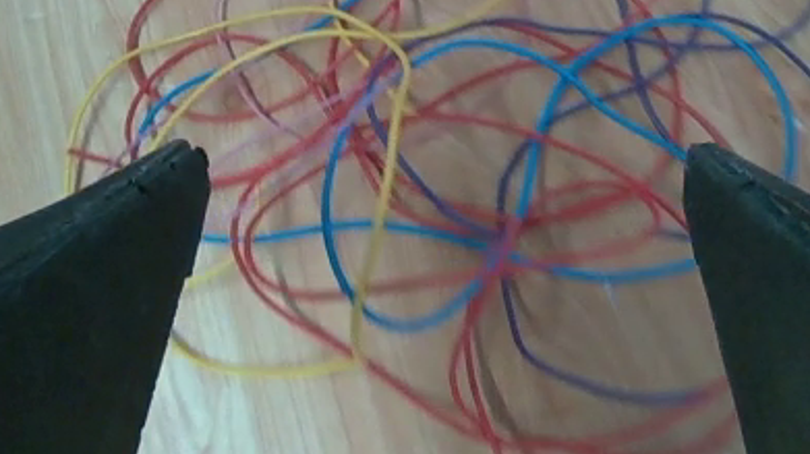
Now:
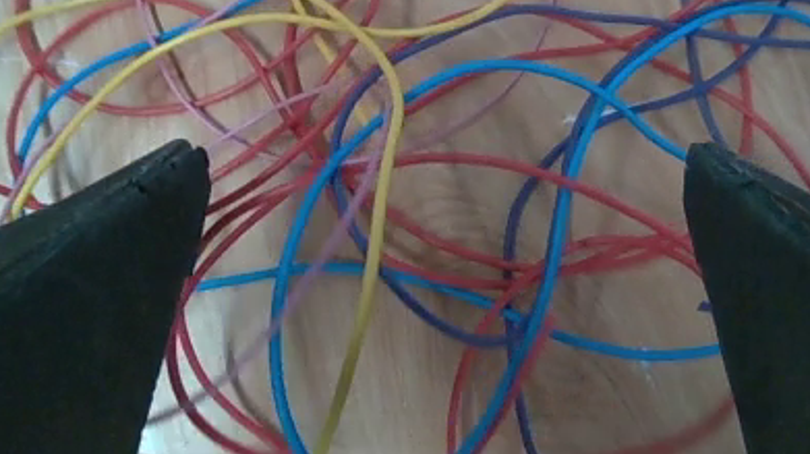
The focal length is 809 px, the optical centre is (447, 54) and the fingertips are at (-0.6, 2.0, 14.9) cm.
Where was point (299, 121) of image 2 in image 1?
[339, 117]
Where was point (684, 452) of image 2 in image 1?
[637, 346]
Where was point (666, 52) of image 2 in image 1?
[612, 57]
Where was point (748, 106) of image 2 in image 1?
[678, 97]
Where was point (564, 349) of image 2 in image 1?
[545, 281]
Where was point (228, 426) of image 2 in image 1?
[291, 331]
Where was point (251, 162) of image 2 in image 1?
[304, 150]
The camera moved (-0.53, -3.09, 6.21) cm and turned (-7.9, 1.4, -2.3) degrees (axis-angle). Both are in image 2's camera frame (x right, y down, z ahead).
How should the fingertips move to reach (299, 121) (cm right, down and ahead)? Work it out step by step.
Same point in image 1: (339, 117)
Lens distortion: small
Without the rotation = (339, 117) rotated by (7.9, -1.4, 2.3) degrees = (319, 1)
Disparity in y = 1 - 121 = -120 px
Pixels from centre = 1 - 54 = -53 px
Depth = (focal length × move down - pixels from centre × move ahead) / disparity = (809 × (-3.09) - (-53) × 6.21) / (-120) = (-2499.81 - (-329.13)) / (-120) = -2170.68 / (-120) = 18.1 cm
Right of the camera = (x - centre x) × depth / focal length = (299 - 447) × 18.1 / 809 = -3.3 cm
Down from the camera = (y - centre y) × depth / focal length = (121 - 54) × 18.1 / 809 = 1.5 cm
Offset = (right, down, depth) - fingertips = (-3.3, 1.5, 18.1) - (-0.6, 2.0, 14.9) = (-2.7, -0.5, 3.2) cm
Between the fingers? no
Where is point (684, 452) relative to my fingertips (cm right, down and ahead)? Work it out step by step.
Same point in image 1: (637, 346)
Lens distortion: small
Without the rotation = (637, 346) rotated by (7.9, -1.4, 2.3) degrees = (600, 231)
Disparity in y = 231 - 452 = -221 px
Pixels from centre = 231 - 54 = 177 px
Depth = (focal length × move down - pixels from centre × move ahead) / disparity = (809 × (-3.09) - 177 × 6.21) / (-221) = (-2499.81 - 1099.17) / (-221) = -3598.98 / (-221) = 16.3 cm
Right of the camera = (x - centre x) × depth / focal length = (684 - 447) × 16.3 / 809 = 4.8 cm
Down from the camera = (y - centre y) × depth / focal length = (452 - 54) × 16.3 / 809 = 8.0 cm
Offset = (right, down, depth) - fingertips = (4.8, 8.0, 16.3) - (-0.6, 2.0, 14.9) = (5.4, 6.0, 1.4) cm
Between the fingers? no
